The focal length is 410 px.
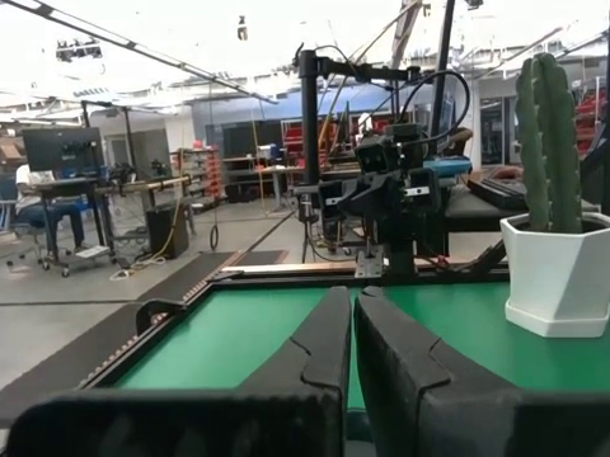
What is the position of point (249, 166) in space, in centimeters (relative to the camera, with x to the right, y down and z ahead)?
(-63.9, -71.3, 480.3)

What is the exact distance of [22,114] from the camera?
4.412m

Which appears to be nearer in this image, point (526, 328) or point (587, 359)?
point (587, 359)

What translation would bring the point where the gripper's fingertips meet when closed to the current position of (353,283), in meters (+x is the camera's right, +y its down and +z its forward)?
(0.061, 0.063, 0.508)

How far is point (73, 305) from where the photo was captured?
2.650 m

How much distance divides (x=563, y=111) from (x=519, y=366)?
29.4 centimetres

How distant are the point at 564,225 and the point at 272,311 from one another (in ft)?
1.238

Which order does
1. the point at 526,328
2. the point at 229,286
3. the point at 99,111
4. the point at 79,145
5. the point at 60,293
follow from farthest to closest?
the point at 99,111, the point at 79,145, the point at 60,293, the point at 229,286, the point at 526,328

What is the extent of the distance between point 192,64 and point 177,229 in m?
1.977

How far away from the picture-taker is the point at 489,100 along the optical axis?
3.923m

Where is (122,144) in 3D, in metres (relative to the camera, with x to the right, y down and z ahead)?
(-1.926, -0.892, 4.380)

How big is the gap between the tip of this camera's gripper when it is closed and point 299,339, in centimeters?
3.7

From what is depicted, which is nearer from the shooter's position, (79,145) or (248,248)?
(248,248)

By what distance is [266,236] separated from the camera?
3.470 metres

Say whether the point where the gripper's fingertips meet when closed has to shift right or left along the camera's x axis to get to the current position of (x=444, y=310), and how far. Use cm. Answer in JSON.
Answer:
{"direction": "right", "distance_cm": 16.2}

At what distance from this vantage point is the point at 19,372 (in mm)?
1953

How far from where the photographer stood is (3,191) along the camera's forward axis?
415.1 centimetres

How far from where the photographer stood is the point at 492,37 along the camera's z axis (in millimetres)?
3981

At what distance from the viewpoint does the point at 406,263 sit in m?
0.616

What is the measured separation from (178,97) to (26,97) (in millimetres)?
1543

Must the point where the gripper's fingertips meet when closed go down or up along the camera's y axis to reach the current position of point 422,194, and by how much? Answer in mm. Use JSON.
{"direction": "up", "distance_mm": 65}

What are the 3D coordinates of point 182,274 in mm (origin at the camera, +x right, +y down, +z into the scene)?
(-865, 329, 2922)

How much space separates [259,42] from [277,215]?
6.163 feet

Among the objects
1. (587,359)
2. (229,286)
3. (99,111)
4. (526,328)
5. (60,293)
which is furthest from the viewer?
(99,111)

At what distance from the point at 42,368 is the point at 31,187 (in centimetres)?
218.9

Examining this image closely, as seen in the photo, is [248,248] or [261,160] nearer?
[248,248]

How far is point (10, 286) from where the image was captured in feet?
10.167
